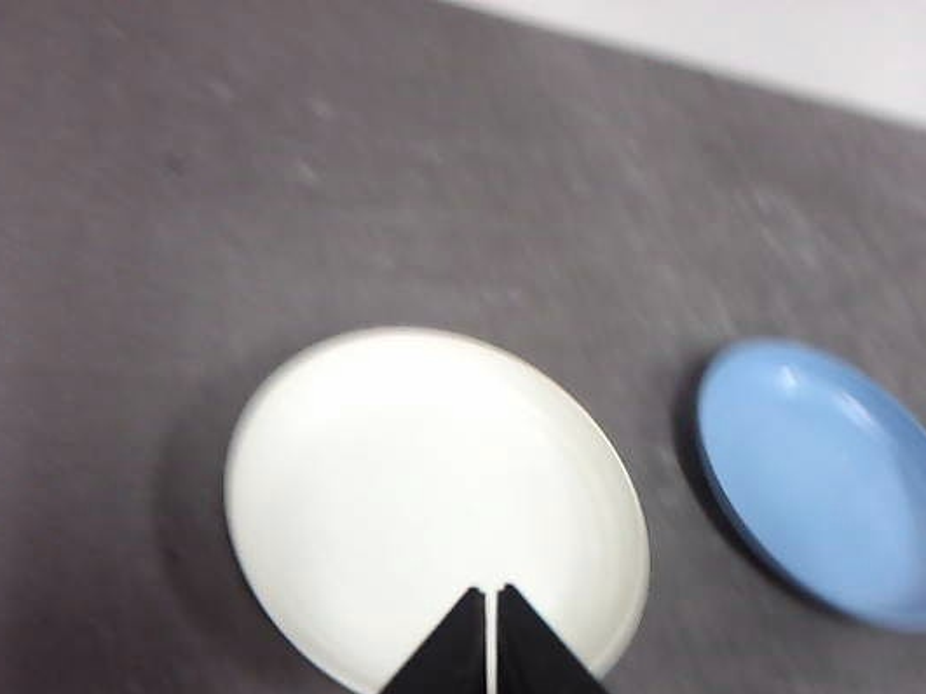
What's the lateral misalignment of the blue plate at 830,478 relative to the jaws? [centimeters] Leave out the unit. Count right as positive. 21.5
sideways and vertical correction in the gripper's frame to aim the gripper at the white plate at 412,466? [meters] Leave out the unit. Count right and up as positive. -0.042, -0.091
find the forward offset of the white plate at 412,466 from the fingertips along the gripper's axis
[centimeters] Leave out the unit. 26.0
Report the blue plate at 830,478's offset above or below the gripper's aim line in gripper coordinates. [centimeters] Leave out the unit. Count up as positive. -14.3
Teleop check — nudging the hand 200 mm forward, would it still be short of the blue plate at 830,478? yes
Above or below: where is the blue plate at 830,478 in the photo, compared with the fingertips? above
